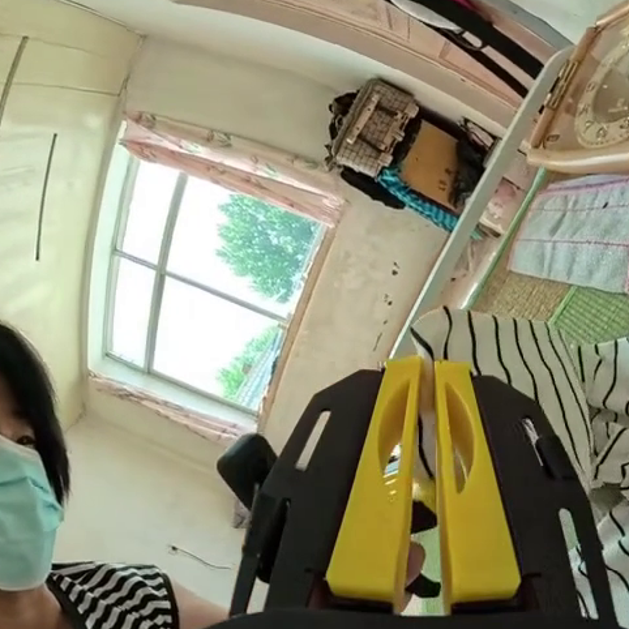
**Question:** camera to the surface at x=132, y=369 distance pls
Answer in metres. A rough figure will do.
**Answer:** ~4.0 metres

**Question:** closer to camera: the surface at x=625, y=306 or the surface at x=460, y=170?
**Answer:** the surface at x=625, y=306

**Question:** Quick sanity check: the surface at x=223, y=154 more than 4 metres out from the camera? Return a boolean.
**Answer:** false

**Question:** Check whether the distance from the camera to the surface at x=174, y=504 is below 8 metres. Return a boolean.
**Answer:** true

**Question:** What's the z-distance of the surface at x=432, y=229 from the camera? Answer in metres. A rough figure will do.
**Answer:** ~2.6 metres

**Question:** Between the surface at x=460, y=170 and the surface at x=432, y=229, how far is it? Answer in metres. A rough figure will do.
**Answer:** ~0.8 metres

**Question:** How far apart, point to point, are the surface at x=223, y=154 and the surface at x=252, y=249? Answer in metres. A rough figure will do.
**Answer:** ~0.8 metres

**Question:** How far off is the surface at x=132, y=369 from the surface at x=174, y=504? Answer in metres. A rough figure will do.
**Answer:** ~1.5 metres

